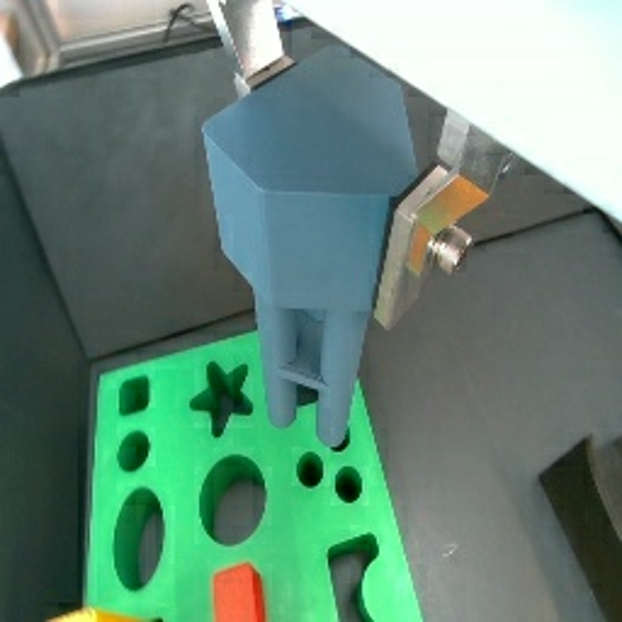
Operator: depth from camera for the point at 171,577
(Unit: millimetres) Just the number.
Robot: 277
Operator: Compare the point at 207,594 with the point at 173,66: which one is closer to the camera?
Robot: point at 207,594
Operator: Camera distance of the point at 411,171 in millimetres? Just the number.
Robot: 129
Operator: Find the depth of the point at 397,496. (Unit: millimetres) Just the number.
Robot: 345
